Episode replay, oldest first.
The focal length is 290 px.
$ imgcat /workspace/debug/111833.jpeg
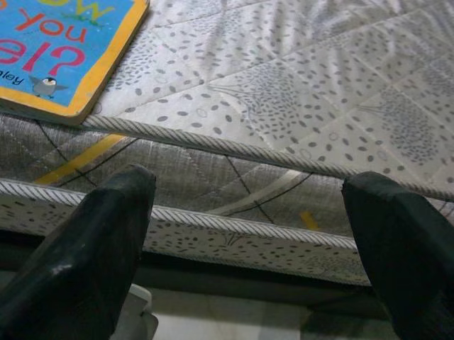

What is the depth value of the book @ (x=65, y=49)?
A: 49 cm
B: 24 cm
B
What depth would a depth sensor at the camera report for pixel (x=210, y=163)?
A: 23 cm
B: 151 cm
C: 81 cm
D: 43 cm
A
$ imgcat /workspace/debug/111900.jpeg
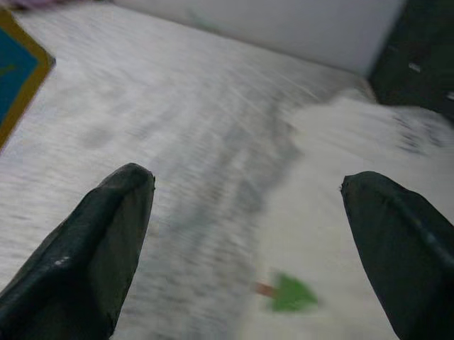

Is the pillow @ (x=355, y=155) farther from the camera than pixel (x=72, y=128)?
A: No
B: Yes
A
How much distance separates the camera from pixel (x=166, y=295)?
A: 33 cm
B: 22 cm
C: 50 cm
A
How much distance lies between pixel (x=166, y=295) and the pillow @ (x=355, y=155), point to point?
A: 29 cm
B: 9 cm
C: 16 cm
A
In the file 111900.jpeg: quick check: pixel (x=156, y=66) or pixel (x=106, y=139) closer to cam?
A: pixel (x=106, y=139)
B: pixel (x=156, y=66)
A
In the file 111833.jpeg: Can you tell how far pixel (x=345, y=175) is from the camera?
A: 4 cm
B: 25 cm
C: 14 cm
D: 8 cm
B
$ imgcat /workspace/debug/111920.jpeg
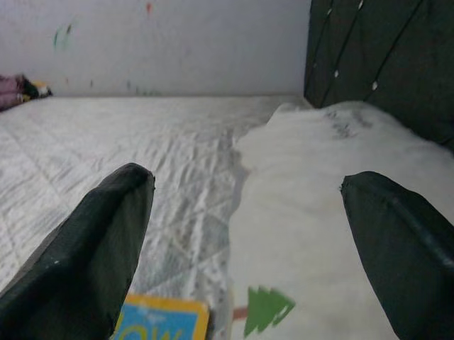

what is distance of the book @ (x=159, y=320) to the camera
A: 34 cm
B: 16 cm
A
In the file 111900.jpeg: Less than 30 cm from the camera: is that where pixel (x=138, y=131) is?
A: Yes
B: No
B
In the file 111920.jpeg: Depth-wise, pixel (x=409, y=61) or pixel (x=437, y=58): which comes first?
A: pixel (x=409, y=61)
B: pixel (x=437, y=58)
B
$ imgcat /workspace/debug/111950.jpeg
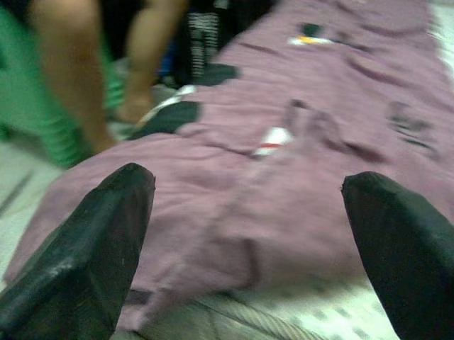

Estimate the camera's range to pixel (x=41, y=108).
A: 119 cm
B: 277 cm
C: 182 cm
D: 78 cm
D
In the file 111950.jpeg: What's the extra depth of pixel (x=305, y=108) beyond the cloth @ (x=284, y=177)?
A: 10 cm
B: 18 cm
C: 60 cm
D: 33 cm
A
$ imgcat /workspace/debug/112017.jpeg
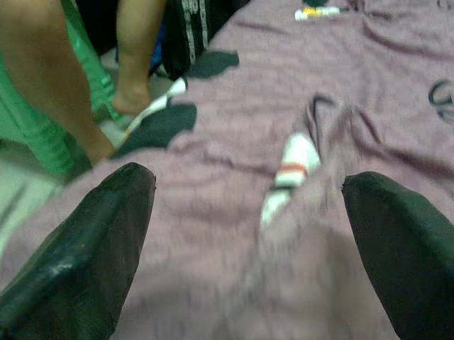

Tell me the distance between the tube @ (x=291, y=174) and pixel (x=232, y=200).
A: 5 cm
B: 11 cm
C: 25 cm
A
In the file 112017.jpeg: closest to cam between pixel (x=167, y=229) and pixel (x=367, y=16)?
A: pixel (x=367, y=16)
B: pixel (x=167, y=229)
B
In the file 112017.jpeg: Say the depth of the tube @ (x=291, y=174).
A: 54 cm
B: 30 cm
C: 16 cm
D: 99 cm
C
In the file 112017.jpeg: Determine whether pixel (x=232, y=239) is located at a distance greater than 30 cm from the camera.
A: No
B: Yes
A
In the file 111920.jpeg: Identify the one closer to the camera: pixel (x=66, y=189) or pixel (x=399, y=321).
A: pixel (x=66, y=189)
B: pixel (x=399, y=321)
B
